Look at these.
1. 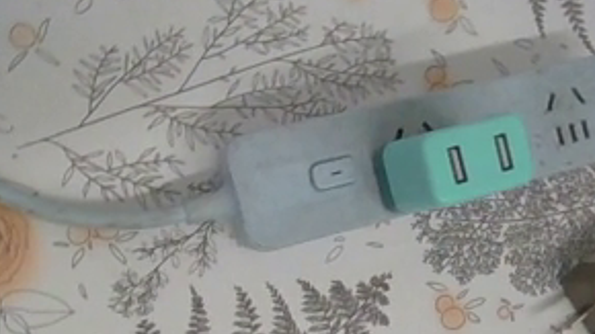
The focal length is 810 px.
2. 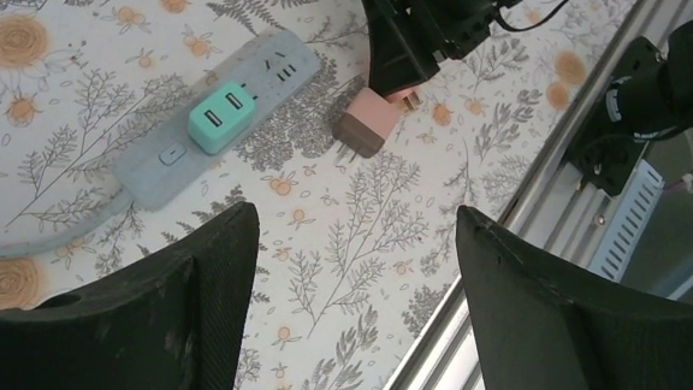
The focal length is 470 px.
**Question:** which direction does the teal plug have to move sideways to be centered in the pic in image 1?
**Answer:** Left

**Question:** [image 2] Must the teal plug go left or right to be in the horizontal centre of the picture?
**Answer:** Right

